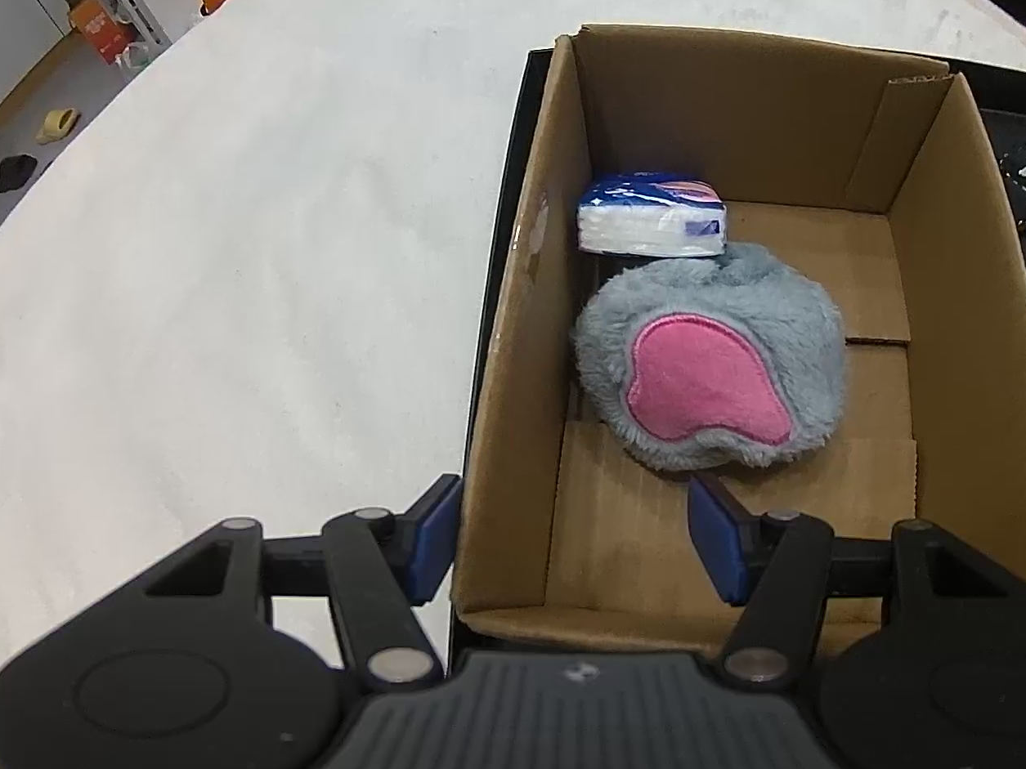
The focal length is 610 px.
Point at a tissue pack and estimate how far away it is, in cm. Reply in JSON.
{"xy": [653, 216], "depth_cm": 20.3}
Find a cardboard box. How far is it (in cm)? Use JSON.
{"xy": [988, 304], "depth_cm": 16.5}
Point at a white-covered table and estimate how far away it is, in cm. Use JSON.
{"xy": [261, 222], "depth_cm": 33.3}
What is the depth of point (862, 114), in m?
0.21
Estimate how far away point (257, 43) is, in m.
0.43
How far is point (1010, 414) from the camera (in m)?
0.15
